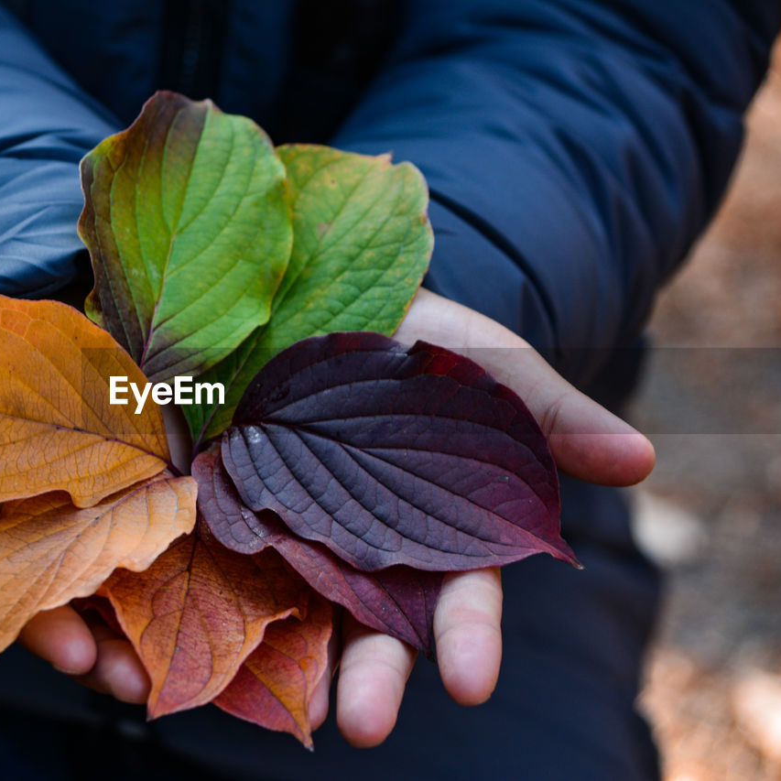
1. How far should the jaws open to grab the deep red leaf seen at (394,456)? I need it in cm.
5.4 cm
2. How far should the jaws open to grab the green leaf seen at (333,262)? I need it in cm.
5.2 cm
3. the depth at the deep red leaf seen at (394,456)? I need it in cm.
26.4 cm
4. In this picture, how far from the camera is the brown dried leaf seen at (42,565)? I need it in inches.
9.3 in
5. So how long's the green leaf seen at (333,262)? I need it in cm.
8.7 cm
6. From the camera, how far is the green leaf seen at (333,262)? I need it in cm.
29.0 cm
